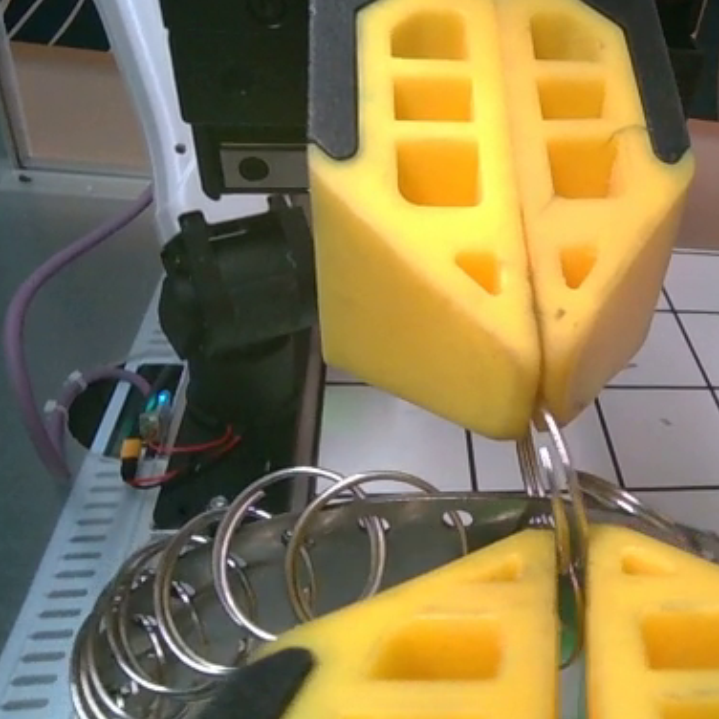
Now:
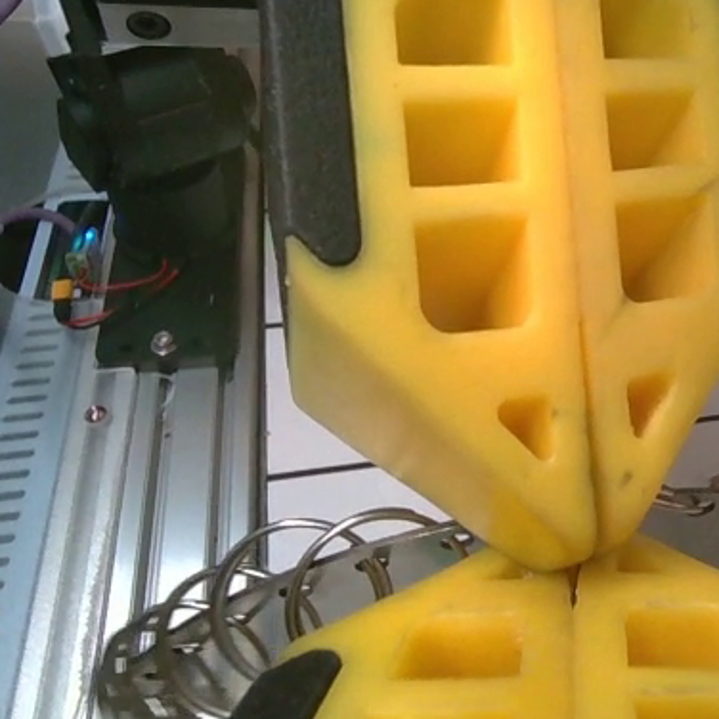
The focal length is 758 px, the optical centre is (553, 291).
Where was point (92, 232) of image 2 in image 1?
[165, 394]
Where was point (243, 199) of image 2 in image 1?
[306, 371]
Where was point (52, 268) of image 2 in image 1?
[124, 428]
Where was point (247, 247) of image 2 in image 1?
[305, 418]
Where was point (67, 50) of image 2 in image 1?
[180, 236]
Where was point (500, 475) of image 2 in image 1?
moved
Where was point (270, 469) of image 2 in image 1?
hidden
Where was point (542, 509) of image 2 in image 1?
moved
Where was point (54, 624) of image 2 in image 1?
out of view
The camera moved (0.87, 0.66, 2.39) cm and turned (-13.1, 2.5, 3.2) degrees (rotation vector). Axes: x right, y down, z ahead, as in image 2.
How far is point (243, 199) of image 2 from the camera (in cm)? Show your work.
In image 1: (306, 371)
Lens distortion: small
Corrected for the turn = (306, 371) rotated by (13.1, -2.5, -3.2) degrees = (269, 212)
Shift in x = 269 − 243 = 26 px
Pixels from centre = 269 − 553 = -284 px
Depth = (focal length × move right − pixels from centre × move ahead) ÷ shift = (758 × 0.87 − (-284) × 2.39) ÷ 26 = (659.46 − (-678.76)) ÷ 26 = 1338.22 ÷ 26 = 51.5 cm
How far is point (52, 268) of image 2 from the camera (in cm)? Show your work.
In image 1: (124, 428)
Lens distortion: small
Corrected for the turn = (124, 428) rotated by (13.1, -2.5, -3.2) degrees = (91, 279)
Shift in x = 91 − 52 = 39 px
Pixels from centre = 91 − 553 = -462 px
Depth = (focal length × move right − pixels from centre × move ahead) ÷ shift = (758 × 0.87 − (-462) × 2.39) ÷ 39 = (659.46 − (-1104.18)) ÷ 39 = 1763.64 ÷ 39 = 45.2 cm
